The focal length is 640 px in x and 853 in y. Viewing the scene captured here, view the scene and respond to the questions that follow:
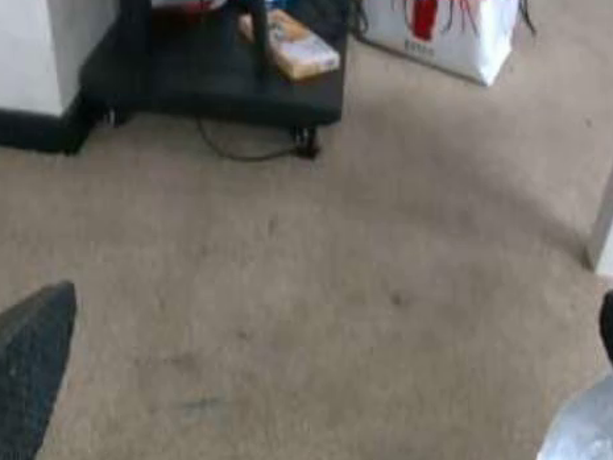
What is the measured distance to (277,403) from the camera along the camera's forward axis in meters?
0.674

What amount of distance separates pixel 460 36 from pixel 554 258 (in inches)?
18.09

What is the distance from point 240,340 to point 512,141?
610 mm

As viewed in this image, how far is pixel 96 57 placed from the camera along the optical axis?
102.8 centimetres

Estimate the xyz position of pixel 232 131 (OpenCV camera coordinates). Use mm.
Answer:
(-126, -120, 1058)

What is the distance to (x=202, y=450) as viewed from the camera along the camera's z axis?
2.049 ft

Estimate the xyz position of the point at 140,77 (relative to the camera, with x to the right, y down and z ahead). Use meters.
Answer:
(-0.262, -0.177, 0.996)

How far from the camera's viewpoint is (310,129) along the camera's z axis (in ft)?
3.363

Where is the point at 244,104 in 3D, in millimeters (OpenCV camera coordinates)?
(-99, -141, 984)

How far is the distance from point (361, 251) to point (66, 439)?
42.3 cm

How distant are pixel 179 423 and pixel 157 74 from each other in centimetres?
50.2

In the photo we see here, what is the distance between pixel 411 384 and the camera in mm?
707

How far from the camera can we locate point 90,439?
62.0 centimetres

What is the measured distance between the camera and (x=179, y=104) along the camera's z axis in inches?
38.86

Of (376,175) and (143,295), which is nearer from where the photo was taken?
(143,295)

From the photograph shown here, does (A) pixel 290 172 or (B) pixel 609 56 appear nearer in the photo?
(A) pixel 290 172

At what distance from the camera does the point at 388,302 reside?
0.802m

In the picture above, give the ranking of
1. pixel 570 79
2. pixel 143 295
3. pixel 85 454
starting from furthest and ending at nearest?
pixel 570 79, pixel 143 295, pixel 85 454

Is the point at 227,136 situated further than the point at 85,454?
Yes

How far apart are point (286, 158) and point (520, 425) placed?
48.6 centimetres

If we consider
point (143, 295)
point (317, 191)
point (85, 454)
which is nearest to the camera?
point (85, 454)

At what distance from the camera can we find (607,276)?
0.872 meters

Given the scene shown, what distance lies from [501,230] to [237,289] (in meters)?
0.395
